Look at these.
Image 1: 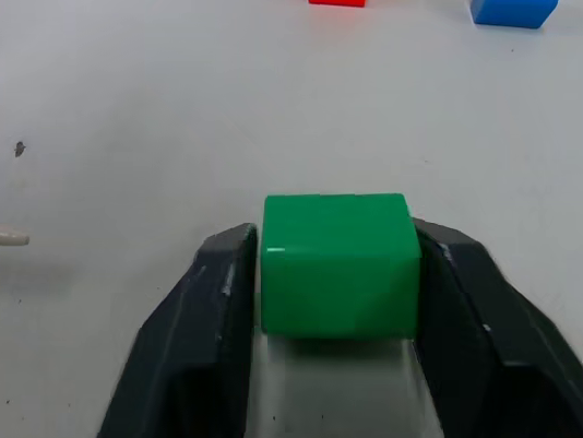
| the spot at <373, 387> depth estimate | 92 mm |
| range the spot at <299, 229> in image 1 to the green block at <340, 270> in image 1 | 12 mm |
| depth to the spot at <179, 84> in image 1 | 172 mm |
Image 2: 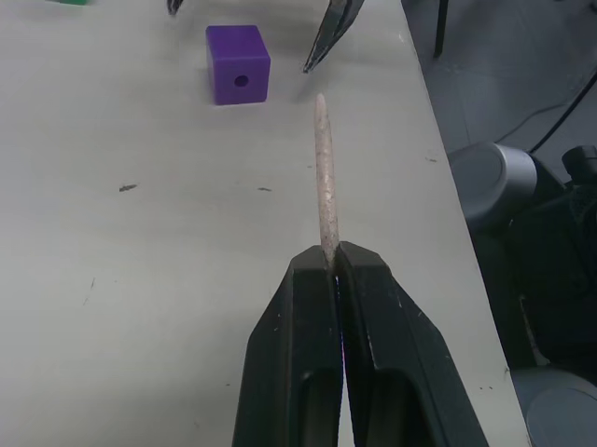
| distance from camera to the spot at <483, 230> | 377 mm |
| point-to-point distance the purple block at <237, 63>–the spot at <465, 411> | 170 mm |
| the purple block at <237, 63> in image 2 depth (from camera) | 177 mm |
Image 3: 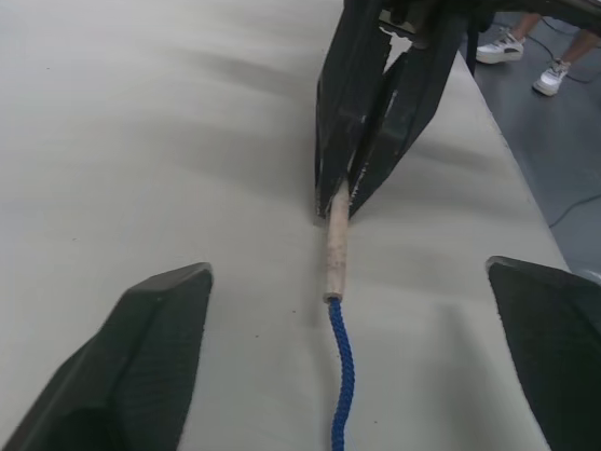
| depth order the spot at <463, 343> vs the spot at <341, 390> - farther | the spot at <463, 343> |
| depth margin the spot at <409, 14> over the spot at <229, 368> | 30 mm |
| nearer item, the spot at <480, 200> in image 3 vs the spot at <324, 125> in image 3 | the spot at <324, 125> in image 3 |
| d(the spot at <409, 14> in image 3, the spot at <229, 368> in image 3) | 112 mm |
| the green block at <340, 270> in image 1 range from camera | 79 mm |
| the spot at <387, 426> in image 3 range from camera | 93 mm |
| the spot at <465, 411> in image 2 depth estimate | 55 mm |
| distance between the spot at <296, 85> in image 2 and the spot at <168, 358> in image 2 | 164 mm |
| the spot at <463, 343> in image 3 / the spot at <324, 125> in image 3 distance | 70 mm |
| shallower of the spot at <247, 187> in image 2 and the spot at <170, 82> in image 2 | the spot at <247, 187> in image 2 |
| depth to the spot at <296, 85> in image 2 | 218 mm |
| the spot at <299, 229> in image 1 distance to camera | 84 mm |
